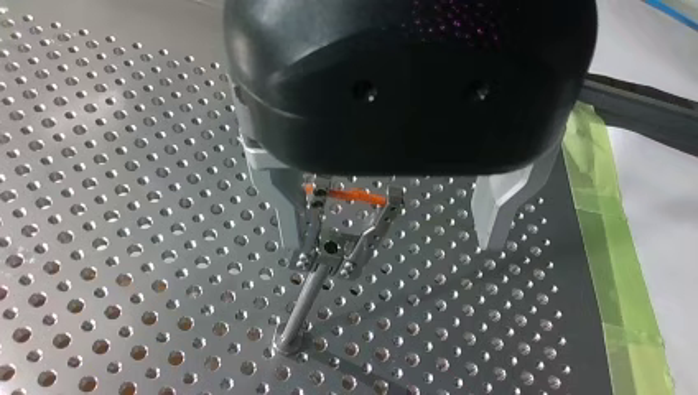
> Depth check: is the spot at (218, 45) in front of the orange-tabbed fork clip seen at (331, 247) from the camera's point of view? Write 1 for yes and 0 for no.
0
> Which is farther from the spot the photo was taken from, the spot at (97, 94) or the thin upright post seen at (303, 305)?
the spot at (97, 94)
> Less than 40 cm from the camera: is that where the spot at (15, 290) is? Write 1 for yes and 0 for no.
1
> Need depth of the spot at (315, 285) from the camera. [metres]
around 0.228 m
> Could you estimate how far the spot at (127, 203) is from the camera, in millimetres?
around 321 mm
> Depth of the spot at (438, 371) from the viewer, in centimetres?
around 31.8 cm
